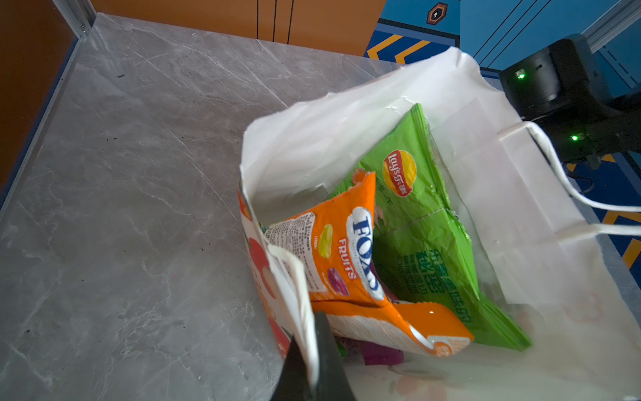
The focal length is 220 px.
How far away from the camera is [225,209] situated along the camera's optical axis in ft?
1.146

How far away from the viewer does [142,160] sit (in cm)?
35.0

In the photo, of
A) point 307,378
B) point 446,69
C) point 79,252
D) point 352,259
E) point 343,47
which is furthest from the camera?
point 343,47

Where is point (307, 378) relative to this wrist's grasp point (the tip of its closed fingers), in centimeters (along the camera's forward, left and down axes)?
(-3.0, 0.1, -0.2)

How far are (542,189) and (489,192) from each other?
26 millimetres

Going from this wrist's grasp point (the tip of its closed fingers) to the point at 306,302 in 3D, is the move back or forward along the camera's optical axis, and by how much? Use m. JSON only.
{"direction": "back", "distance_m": 0.020}

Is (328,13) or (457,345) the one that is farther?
(328,13)

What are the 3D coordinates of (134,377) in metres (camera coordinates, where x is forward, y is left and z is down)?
(0.253, 0.202, 0.192)

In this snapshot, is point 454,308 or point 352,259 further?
point 454,308

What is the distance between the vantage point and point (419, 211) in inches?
7.02

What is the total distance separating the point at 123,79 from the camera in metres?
0.398

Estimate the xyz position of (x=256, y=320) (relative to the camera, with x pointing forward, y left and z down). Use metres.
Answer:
(0.300, 0.075, 0.155)

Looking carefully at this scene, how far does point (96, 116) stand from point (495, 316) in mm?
551

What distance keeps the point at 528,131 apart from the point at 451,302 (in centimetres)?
11.9

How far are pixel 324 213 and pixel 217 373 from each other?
0.265 meters

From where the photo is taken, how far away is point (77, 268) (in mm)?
280

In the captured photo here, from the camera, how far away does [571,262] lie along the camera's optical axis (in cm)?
12.6

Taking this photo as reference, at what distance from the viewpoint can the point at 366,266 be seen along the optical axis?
109 mm

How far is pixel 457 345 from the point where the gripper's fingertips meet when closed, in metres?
0.092

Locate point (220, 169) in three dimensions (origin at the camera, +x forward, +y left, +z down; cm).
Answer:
(37.3, 15.4, -4.2)

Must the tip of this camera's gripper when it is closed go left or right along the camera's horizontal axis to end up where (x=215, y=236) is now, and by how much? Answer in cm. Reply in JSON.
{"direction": "left", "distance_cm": 14.3}

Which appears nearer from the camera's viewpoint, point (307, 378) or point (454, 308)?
point (307, 378)

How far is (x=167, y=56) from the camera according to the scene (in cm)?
43.9

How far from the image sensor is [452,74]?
15.8 cm

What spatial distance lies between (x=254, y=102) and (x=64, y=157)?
0.976 feet

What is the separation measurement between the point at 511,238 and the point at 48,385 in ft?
1.473

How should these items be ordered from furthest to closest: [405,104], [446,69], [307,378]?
1. [405,104]
2. [446,69]
3. [307,378]
